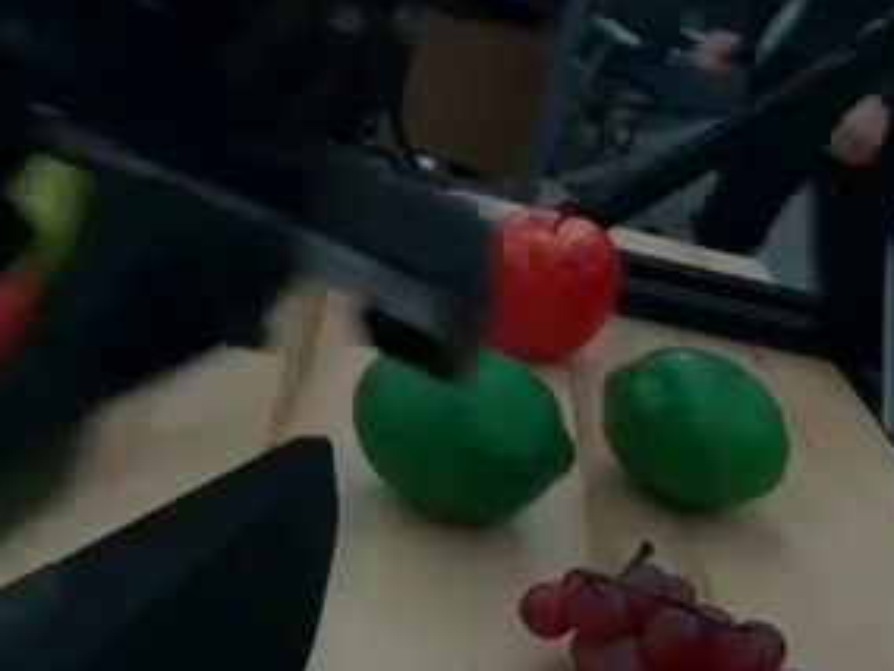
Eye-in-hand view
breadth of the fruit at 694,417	0.080 meters.
